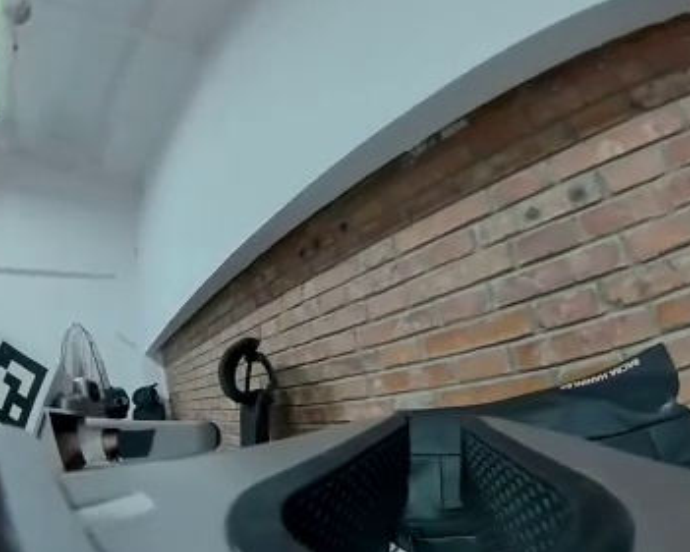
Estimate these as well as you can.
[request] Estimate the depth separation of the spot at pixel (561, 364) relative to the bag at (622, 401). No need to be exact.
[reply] ~206 millimeters.
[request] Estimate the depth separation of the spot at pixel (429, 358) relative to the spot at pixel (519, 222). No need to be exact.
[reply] ~127 millimeters.
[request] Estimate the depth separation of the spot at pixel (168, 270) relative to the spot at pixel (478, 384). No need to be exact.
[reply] ~1093 millimeters.
